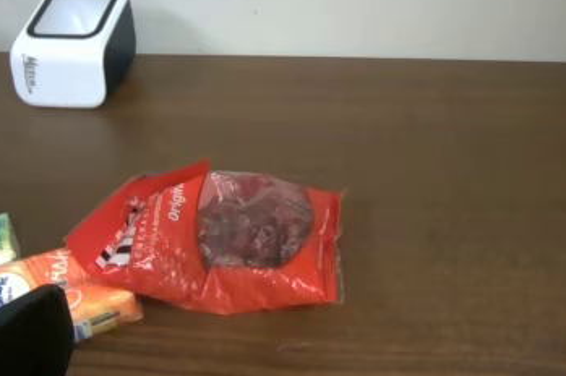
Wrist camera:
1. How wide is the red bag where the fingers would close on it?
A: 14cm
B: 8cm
B
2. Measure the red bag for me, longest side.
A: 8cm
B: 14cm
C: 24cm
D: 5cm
B
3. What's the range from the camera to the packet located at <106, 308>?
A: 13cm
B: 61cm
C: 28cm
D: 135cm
C
